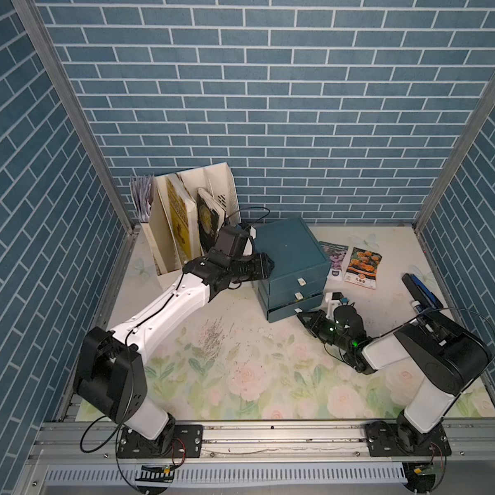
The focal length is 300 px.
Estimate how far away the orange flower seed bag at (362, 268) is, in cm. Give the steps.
Edge pixels: (347, 263), (378, 273)
Real size ≈ 11.3 cm
Size in pixels = √((378 - 347)² + (273 - 263)²) = 33 px
Depth = focal length × real size / size in pixels = 300 × 11.3 / 33 = 102.7 cm
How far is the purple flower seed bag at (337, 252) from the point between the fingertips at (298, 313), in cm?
32.1
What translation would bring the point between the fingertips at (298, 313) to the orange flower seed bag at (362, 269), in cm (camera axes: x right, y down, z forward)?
25.0, -12.7, 15.9
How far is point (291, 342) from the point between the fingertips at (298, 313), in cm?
9.2
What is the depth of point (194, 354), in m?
0.900
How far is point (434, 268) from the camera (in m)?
1.176
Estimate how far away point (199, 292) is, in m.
0.557
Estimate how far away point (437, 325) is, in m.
0.567
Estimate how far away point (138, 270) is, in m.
1.101
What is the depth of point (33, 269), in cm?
74.3
